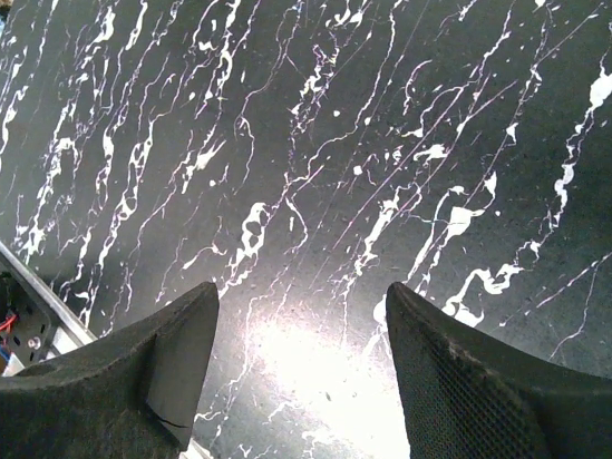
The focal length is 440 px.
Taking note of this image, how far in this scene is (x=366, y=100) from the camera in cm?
31.7

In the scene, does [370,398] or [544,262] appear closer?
[544,262]

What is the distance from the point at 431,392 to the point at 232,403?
284 millimetres

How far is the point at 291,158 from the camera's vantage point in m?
0.343

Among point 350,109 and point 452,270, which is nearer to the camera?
point 452,270

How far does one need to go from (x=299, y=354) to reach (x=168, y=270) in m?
0.152

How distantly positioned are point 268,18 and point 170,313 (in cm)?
33.1

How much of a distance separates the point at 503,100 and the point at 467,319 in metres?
0.137

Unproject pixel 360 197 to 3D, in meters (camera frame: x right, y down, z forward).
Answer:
(0.039, -0.022, 0.310)

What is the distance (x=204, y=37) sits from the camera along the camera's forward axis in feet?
1.337

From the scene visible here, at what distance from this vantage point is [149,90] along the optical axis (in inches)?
17.26

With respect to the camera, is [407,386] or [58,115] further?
[58,115]

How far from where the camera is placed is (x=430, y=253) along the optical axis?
0.281 metres

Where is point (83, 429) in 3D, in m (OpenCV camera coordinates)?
(-0.031, 0.028, 0.059)

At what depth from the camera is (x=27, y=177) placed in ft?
1.758

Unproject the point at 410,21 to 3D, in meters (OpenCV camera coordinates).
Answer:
(0.074, -0.146, 0.307)

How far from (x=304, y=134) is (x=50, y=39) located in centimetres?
41.2

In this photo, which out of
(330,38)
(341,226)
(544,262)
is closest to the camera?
(544,262)

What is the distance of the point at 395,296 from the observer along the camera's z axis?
13.3cm

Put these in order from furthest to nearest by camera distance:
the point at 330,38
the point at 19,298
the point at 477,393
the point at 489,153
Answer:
the point at 19,298 → the point at 330,38 → the point at 489,153 → the point at 477,393

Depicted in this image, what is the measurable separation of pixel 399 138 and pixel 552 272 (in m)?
0.128

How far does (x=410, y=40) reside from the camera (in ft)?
1.001

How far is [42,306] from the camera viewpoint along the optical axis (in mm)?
476
